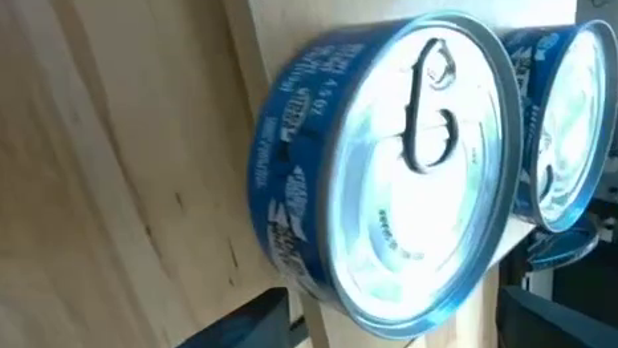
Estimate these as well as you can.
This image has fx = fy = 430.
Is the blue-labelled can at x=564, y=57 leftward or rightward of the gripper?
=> right
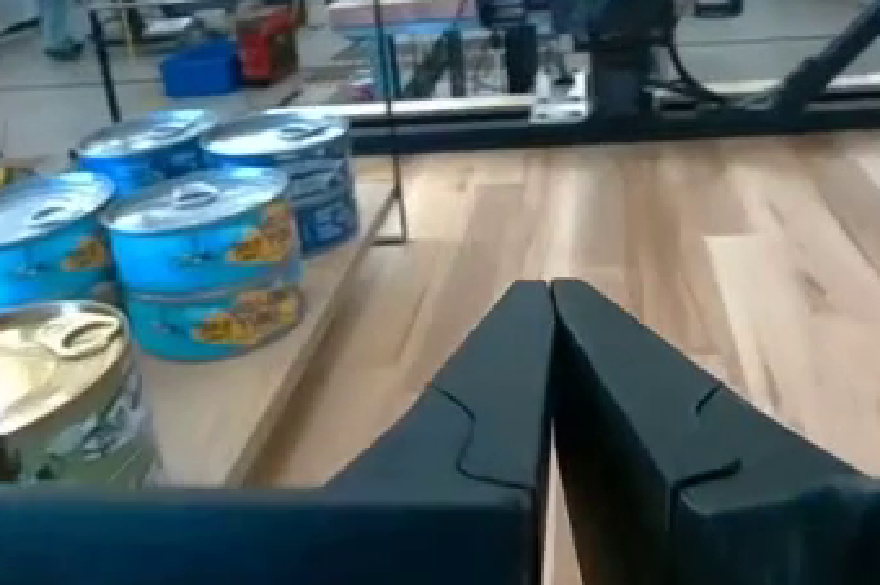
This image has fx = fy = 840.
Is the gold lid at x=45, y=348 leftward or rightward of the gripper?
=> left
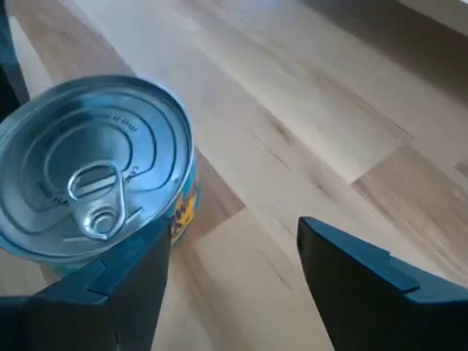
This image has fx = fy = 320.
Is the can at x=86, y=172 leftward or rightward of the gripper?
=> left
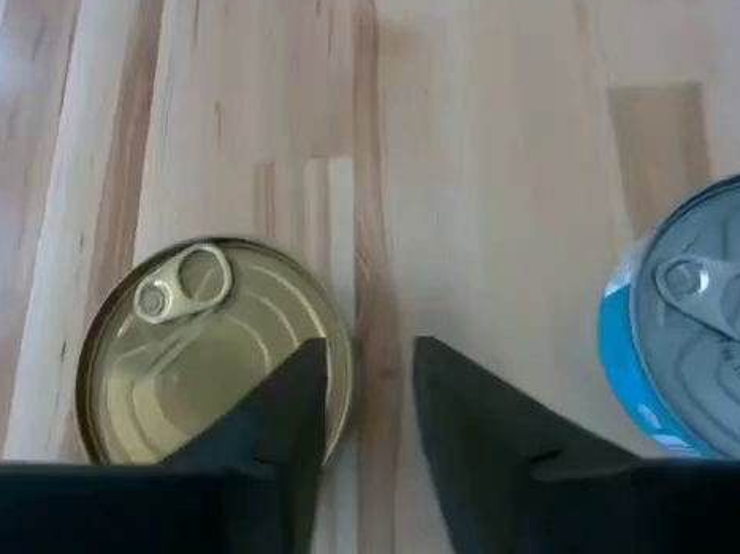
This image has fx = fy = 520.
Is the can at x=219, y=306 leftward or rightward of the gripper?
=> left
